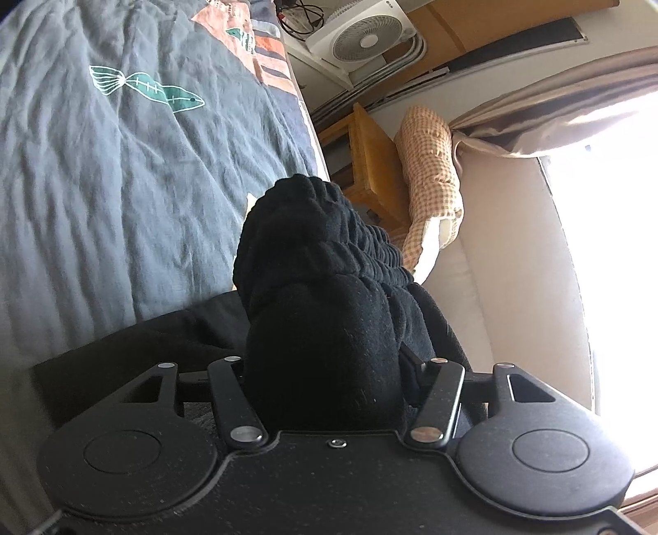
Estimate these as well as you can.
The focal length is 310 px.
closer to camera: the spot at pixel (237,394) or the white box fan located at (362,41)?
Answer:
spot at pixel (237,394)
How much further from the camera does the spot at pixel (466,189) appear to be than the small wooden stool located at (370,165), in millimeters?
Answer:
299
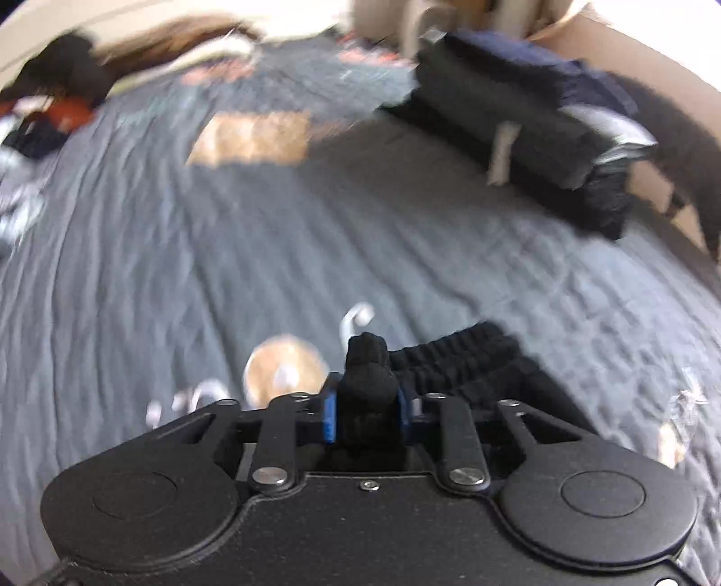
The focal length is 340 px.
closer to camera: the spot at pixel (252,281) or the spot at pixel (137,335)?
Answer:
spot at pixel (137,335)
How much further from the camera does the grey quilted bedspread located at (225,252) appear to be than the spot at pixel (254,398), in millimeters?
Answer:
85
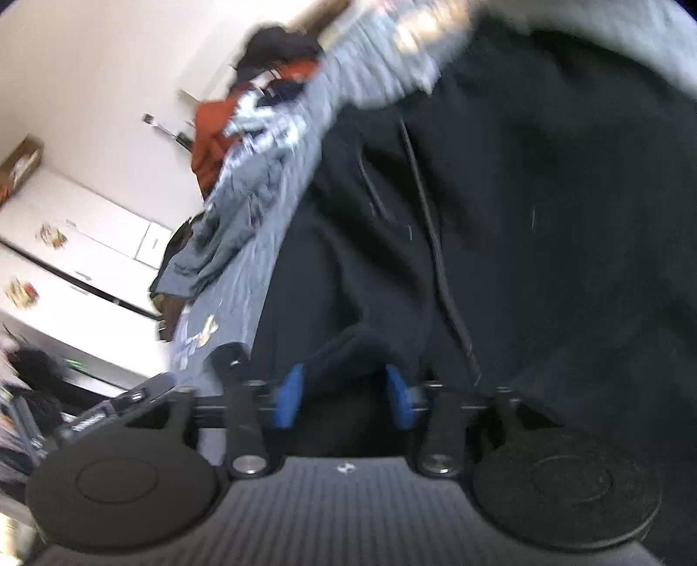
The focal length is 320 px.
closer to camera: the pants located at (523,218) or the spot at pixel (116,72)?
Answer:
pants located at (523,218)
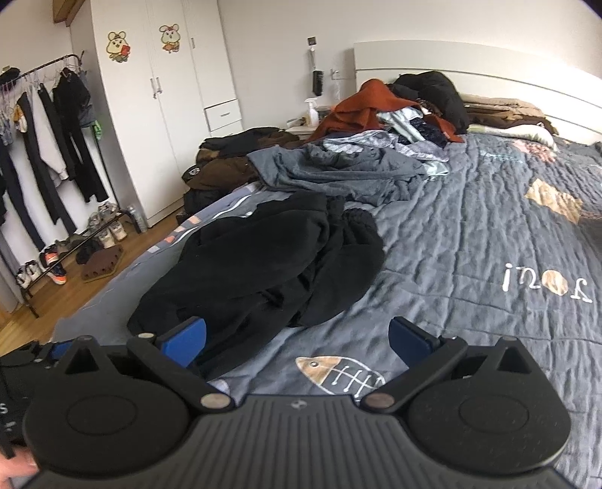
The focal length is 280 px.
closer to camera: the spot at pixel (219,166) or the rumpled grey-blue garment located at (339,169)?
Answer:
rumpled grey-blue garment located at (339,169)
